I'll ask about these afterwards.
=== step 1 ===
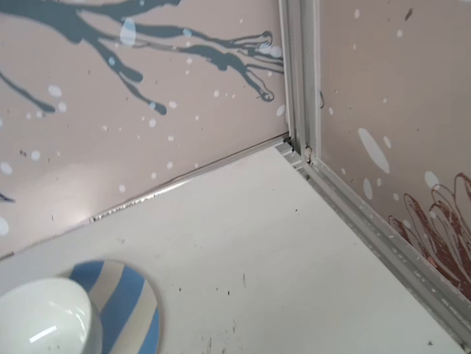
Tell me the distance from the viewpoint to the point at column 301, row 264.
about 35.6 cm
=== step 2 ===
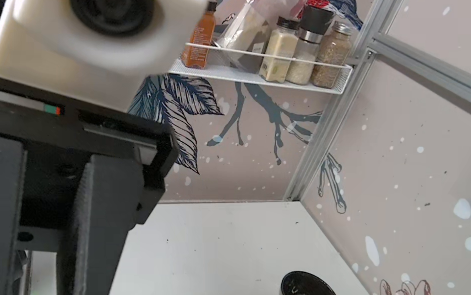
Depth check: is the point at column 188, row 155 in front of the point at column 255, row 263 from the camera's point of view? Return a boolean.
false
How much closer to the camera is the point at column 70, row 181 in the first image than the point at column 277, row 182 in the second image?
55.1 cm
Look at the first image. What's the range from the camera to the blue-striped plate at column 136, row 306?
about 34.3 cm
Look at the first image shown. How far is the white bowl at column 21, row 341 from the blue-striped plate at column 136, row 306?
about 10.1 cm
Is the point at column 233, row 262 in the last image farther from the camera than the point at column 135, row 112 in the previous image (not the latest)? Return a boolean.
true
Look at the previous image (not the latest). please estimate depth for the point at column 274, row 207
about 43.0 cm
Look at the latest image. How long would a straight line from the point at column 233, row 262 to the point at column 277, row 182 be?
about 35.8 cm
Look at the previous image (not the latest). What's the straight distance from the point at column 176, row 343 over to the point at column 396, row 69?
about 33.6 cm
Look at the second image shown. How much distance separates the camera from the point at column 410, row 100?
about 81.2 cm
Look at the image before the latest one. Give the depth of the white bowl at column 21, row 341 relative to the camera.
about 30.0 cm
